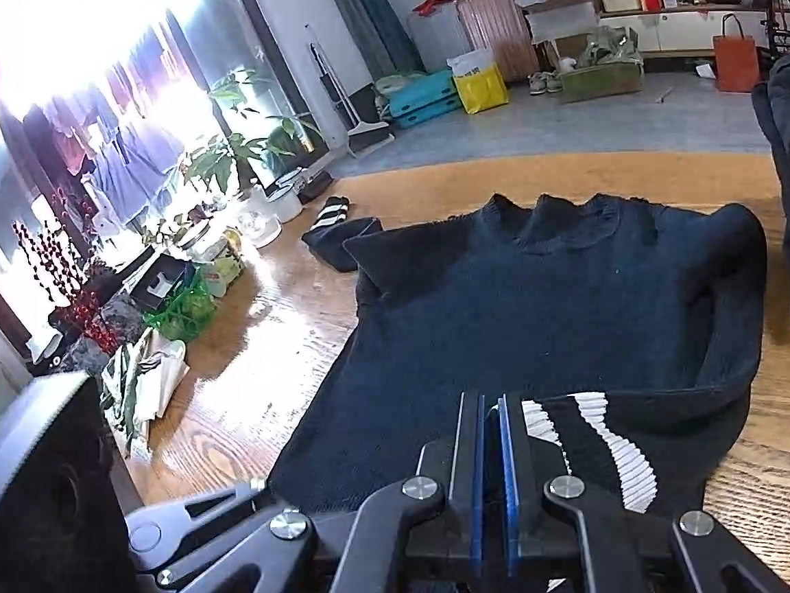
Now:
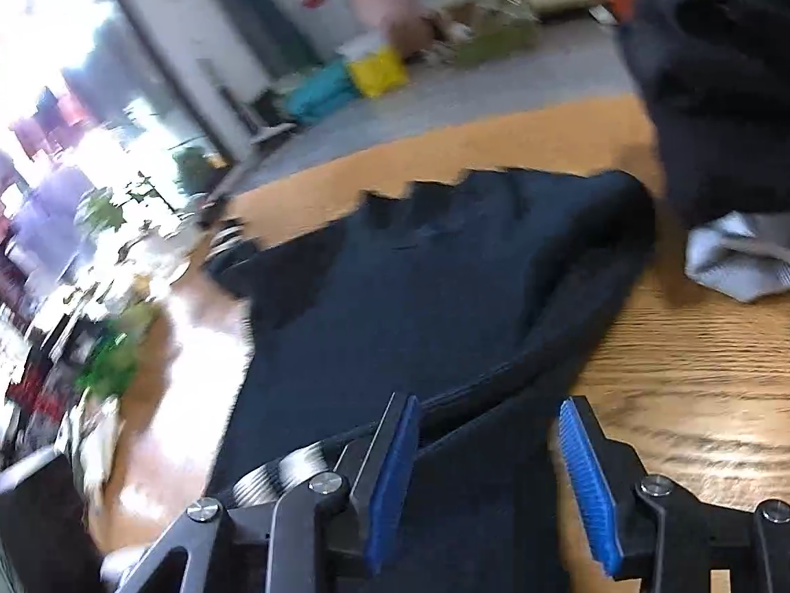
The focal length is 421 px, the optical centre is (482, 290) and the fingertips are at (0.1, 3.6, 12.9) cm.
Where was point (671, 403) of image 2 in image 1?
[772, 423]
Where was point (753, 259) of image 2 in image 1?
out of view
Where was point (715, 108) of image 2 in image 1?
out of view
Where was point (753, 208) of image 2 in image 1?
out of view
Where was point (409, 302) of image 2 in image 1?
[538, 302]
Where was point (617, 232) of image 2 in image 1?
[736, 271]
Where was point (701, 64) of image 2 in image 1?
out of view
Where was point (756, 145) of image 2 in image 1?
out of view
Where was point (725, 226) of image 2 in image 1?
out of view
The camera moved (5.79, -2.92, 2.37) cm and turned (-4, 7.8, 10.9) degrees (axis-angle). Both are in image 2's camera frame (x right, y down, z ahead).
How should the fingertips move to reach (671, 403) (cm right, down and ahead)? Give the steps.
Same point in image 1: (772, 423)
Lens distortion: too large to triangulate
Depth by eye ≈ 21.8 cm
Right of the camera ≈ 10.9 cm
Down from the camera ≈ 6.5 cm
Offset = (right, down, depth) - fingertips = (10.9, 6.5, 21.8) - (0.1, 3.6, 12.9) = (10.8, 2.9, 8.9) cm
Would closing now pinch that exact spot? no
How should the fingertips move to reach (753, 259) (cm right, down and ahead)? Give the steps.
Same point in image 1: out of view, so can't triangulate
Depth by eye ≈ 23.4 cm
Right of the camera ≈ 17.8 cm
Down from the camera ≈ -2.0 cm
Offset = (right, down, depth) - fingertips = (17.8, -2.0, 23.4) - (0.1, 3.6, 12.9) = (17.7, -5.6, 10.5) cm
Would closing now pinch that exact spot? no
